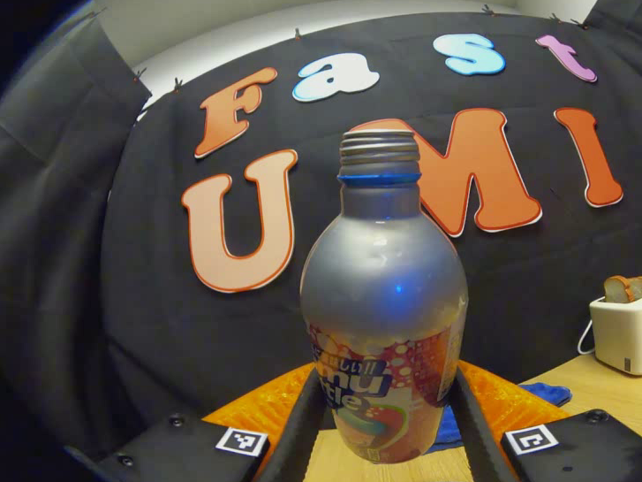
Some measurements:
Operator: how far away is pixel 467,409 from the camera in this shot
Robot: 8.0 cm
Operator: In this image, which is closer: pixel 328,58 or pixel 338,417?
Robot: pixel 338,417
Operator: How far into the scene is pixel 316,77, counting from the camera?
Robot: 68.8 cm
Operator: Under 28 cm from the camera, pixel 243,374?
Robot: no
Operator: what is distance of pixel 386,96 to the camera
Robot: 60.7 cm
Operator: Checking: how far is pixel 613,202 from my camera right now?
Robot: 38.7 cm
